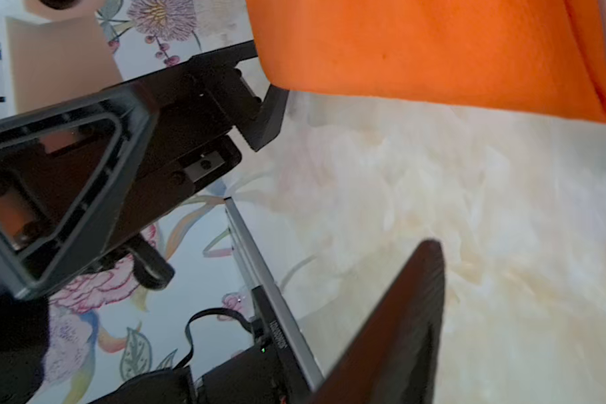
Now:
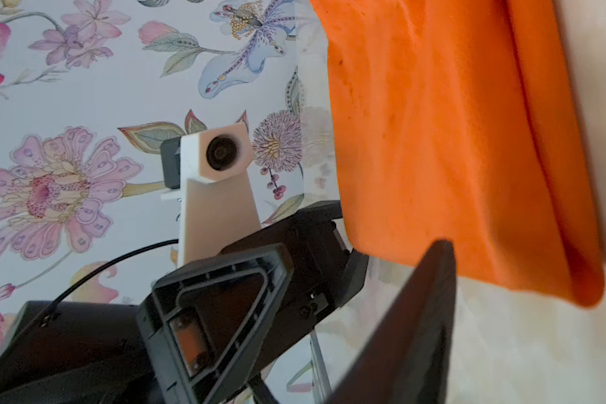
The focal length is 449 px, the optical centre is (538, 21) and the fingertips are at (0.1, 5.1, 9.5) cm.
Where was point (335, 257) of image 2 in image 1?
[247, 103]
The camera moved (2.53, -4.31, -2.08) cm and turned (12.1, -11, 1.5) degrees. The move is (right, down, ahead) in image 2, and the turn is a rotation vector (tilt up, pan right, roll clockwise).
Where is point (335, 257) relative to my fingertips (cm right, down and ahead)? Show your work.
In image 1: (247, 103)
Lens distortion: small, but non-square pixels can throw off triangulation
Depth by eye ~ 29.1 cm
Right of the camera ~ -13.2 cm
Down from the camera ~ 14.3 cm
From the fingertips = (right, down, depth) - fingertips = (-13.2, 14.3, 29.1) - (0.1, 5.1, 9.5) = (-13.3, 9.2, 19.6) cm
Between the fingers? no
